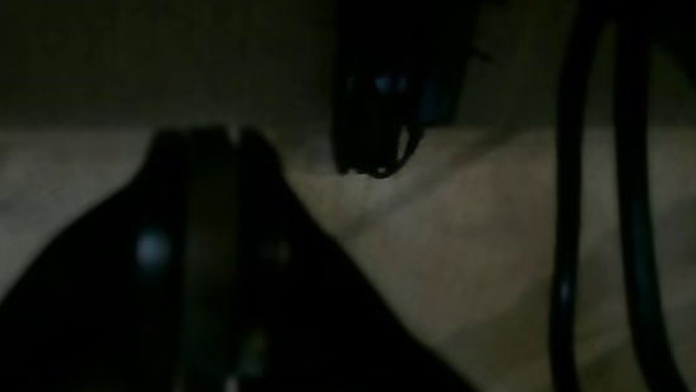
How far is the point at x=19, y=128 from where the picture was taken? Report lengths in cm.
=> 68.8 centimetres
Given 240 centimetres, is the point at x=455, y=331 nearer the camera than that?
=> yep
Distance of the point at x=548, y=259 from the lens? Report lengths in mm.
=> 913 millimetres
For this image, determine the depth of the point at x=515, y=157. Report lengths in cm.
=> 81.2 centimetres
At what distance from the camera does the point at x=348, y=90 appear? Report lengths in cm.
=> 65.8 centimetres
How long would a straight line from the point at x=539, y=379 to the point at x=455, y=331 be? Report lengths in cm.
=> 17.2 centimetres
